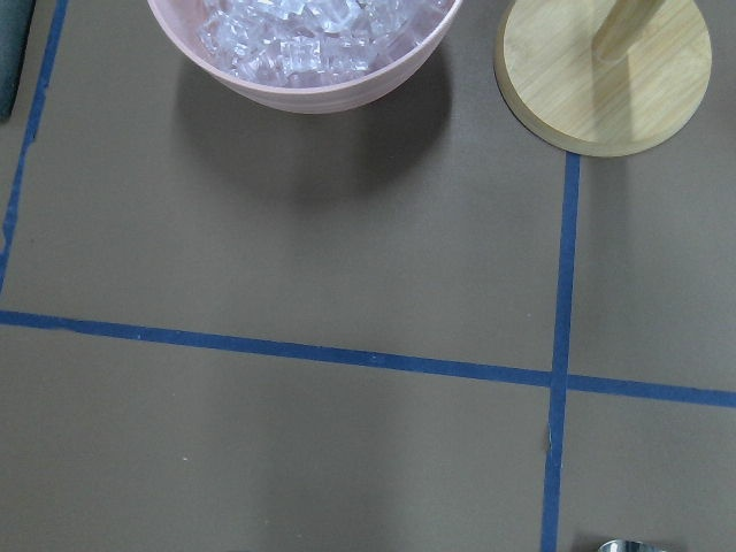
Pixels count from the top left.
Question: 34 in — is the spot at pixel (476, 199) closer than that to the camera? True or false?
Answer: true

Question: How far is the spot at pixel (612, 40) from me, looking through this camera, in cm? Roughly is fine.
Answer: around 35 cm

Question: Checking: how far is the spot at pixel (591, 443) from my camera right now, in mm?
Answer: around 347 mm

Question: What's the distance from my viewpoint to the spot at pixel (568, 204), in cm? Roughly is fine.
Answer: around 37 cm

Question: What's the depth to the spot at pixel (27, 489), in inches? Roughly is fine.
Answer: around 14 in

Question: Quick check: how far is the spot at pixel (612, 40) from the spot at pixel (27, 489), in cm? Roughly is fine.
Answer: around 50 cm

